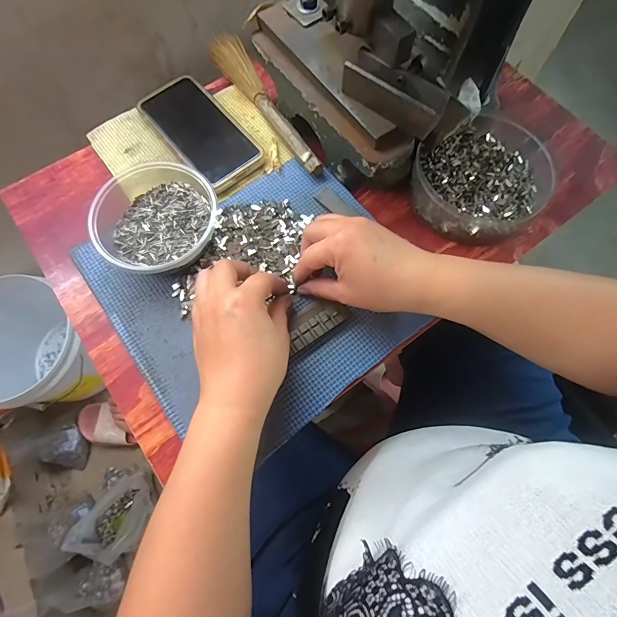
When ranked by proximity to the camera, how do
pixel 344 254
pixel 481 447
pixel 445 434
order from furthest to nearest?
pixel 445 434 → pixel 481 447 → pixel 344 254

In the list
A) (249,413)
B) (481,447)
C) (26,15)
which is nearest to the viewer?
(249,413)

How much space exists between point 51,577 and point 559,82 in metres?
2.225

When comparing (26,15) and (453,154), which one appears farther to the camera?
(26,15)

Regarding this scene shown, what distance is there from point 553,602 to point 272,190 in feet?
1.243

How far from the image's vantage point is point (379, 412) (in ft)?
3.303

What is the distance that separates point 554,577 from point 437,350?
0.307 meters

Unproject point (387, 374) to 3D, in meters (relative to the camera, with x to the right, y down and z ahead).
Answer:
(0.200, 0.169, 0.923)

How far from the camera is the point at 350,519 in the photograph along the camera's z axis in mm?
307

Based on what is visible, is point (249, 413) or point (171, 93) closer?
point (249, 413)

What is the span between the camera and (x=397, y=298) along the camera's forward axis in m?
0.287

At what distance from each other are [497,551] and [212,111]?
1.532ft

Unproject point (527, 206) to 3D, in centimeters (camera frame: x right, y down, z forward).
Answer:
(23.2, -10.8, 38.6)

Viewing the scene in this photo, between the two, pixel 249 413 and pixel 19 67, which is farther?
pixel 19 67

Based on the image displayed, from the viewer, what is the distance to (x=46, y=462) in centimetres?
87.6

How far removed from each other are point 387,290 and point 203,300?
145 mm

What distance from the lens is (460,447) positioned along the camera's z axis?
0.372 metres

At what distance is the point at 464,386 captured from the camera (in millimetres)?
454

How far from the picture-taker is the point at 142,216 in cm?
35.6

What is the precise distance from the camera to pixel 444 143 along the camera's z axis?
409mm

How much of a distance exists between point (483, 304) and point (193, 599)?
0.929ft

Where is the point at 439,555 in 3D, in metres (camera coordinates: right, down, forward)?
(0.071, 0.134, 0.197)

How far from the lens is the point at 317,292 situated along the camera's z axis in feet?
1.083
